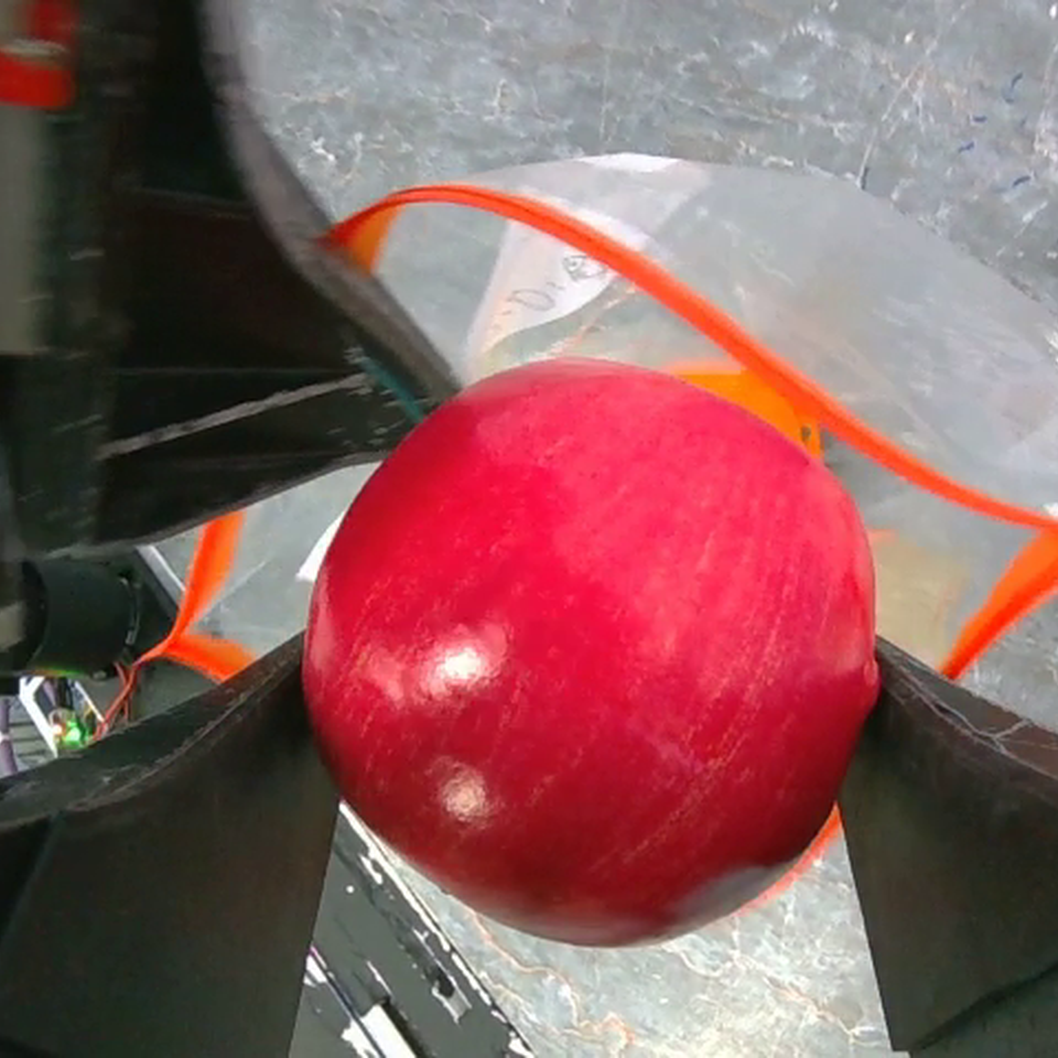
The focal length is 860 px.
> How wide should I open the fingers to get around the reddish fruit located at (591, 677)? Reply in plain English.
About 0.071 meters.
